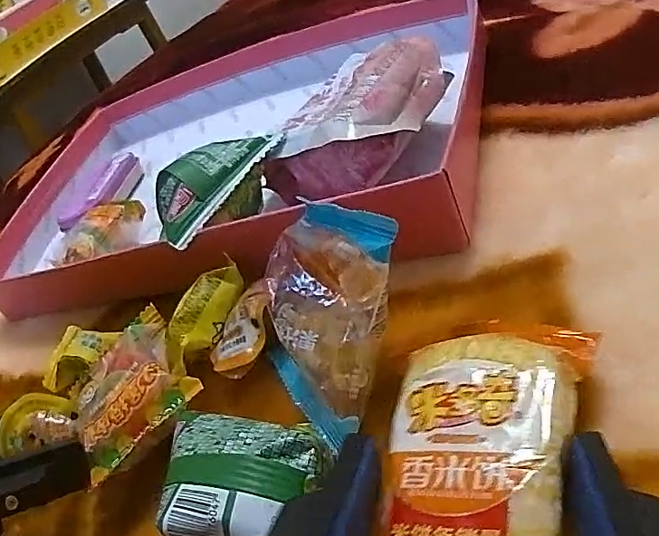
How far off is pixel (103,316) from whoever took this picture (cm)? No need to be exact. 25 cm from the camera.
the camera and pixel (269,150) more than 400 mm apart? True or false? false
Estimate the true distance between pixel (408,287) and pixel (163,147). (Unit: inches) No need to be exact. Around 10 in.
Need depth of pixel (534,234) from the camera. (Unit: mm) That's 171 mm.
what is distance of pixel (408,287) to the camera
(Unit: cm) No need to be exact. Close to 18 cm.
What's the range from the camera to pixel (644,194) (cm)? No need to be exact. It's roughly 16 cm from the lens.
